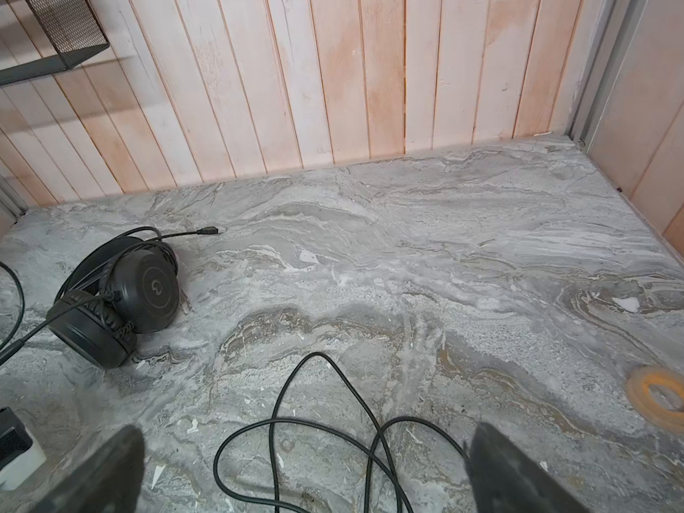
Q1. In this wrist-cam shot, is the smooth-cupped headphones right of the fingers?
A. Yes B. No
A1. B

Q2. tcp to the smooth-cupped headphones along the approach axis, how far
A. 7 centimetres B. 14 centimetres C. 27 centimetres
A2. C

